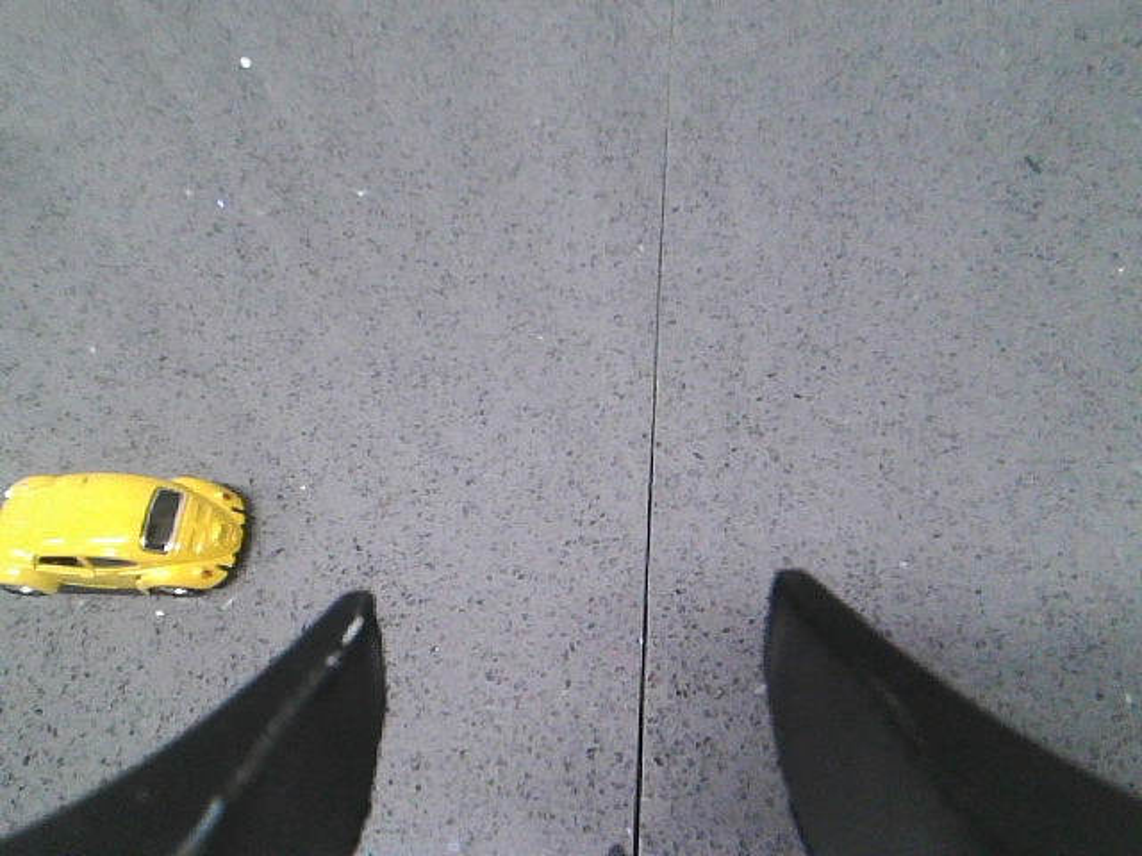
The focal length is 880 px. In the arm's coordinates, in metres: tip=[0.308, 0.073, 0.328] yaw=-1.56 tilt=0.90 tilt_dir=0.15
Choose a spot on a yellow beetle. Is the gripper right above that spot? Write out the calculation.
Yellow beetle: at (90, 530)
Where the gripper would land: (698, 813)
Error right in the picture ≈ -0.218 m
Error up in the picture ≈ 0.101 m
Picture right, in the arm's axes = (cos(yaw), sin(yaw)) = (cos(-1.56), sin(-1.56)) = (0.011, -1.000)
Picture up, in the arm's axes = (-sin(yaw), cos(yaw)) = (1.000, 0.011)
Move = error right · picture right + error up · picture up = -0.218 · (0.011, -1.000) + 0.101 · (1.000, 0.011) = (0.099, 0.219) m
Target = tip + move = (0.308, 0.073) + (0.099, 0.219) = (0.407, 0.292) m
Distance to move = √(0.099² + 0.219²) = 0.240 m
Lined up (within 0.02 m)? 0.240 ≥ 0.02, so no
